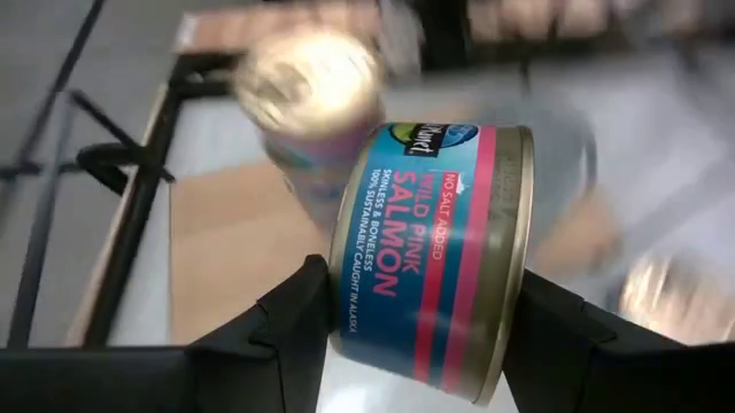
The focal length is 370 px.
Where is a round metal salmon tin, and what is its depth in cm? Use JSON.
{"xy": [427, 257], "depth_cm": 8.3}
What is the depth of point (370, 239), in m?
0.087
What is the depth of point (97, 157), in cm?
43.3
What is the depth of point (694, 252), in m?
0.342
